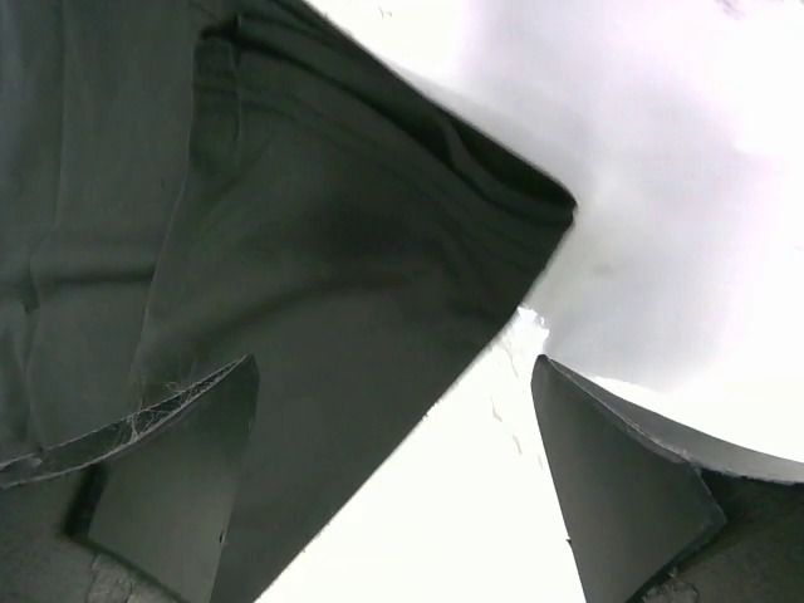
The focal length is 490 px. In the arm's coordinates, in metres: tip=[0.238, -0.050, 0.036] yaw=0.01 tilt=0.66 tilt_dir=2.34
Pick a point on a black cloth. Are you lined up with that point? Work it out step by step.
Black cloth: pixel (324, 229)
Where the gripper would land if lowered straight down: (425, 341)
Error right in the picture ≈ -0.037 m
Error up in the picture ≈ 0.035 m
Picture right, in the arm's axes = (cos(yaw), sin(yaw)) = (cos(0.01), sin(0.01)) = (1.000, 0.010)
Picture up, in the arm's axes = (-sin(yaw), cos(yaw)) = (-0.010, 1.000)
Move = error right × picture right + error up × picture up = -0.037 × (1.000, 0.010) + 0.035 × (-0.010, 1.000) = (-0.037, 0.035) m
Target = tip + move = (0.238, -0.050) + (-0.037, 0.035) = (0.201, -0.015) m
Distance to move = √((-0.037)² + 0.035²) = 0.051 m
Lined up (within 0.02 m)? 0.051 ≥ 0.02, so no
